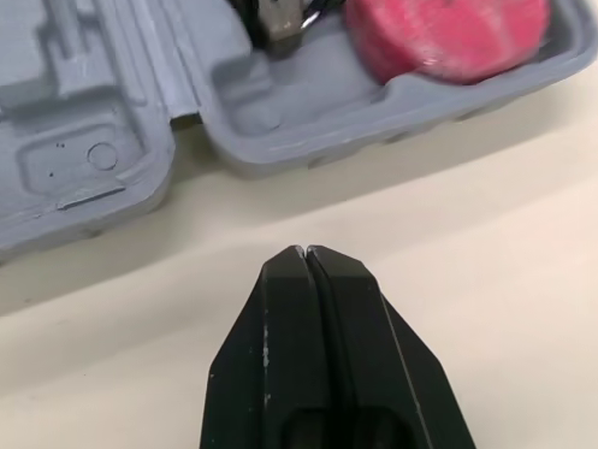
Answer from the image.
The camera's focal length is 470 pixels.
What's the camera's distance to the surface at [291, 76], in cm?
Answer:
13.9 centimeters
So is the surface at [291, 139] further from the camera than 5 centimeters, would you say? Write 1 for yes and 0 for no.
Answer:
1
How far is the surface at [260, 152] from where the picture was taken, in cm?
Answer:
11.7 centimeters
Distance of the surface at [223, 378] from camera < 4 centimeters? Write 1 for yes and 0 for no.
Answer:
0
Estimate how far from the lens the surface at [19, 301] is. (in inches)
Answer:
4.4 inches
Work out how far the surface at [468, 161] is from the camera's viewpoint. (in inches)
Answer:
5.8 inches
